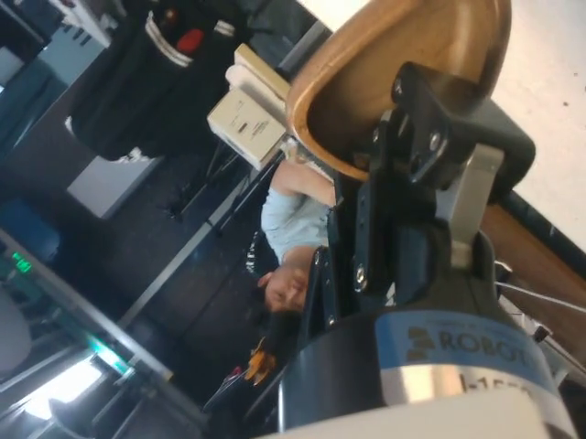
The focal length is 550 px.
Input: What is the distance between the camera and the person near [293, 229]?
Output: 1.82 m.
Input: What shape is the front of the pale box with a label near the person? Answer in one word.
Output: Rectangular
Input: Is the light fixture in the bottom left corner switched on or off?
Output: The light fixture is switched on and shining brightly.
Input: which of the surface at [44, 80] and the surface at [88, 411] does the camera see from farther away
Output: The surface at [44, 80].
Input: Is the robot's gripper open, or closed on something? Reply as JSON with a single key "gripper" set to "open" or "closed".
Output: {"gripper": "closed"}
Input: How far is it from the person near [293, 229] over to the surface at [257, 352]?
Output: 1.21 m.
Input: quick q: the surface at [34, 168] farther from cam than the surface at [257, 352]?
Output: Yep.
